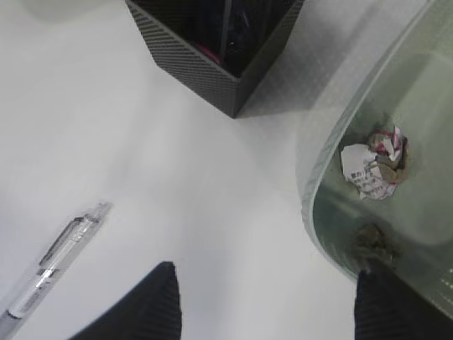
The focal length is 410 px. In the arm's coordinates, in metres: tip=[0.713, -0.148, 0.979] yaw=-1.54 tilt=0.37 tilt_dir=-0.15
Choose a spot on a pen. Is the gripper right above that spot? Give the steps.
Pen: pixel (79, 231)
Going straight down, the gripper lands at: (243, 204)
Error right in the image ~ -0.116 m
Error up in the image ~ -0.016 m
Image right, in the arm's axes = (cos(yaw), sin(yaw)) = (cos(-1.54), sin(-1.54)) = (0.031, -1.000)
Image up, in the arm's axes = (-sin(yaw), cos(yaw)) = (1.000, 0.031)
Move = error right * image right + error up * image up = -0.116 * (0.031, -1.000) + (-0.016) * (1.000, 0.031) = (-0.020, 0.116) m
Goal = tip + move = (0.713, -0.148) + (-0.020, 0.116) = (0.693, -0.032) m
Length of the move = sqrt((-0.020)**2 + 0.116**2) = 0.118 m
Lined up (within 0.02 m)? 0.118 >= 0.02, so no
